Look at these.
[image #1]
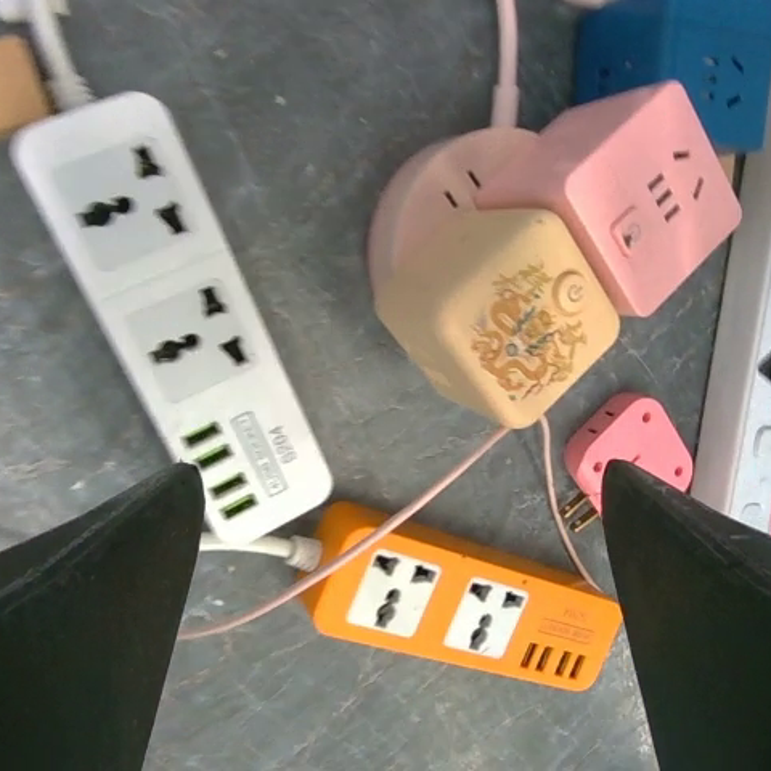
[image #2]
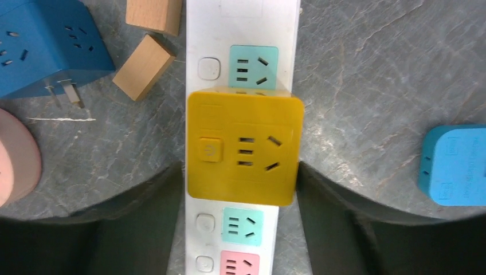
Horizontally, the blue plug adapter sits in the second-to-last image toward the right.
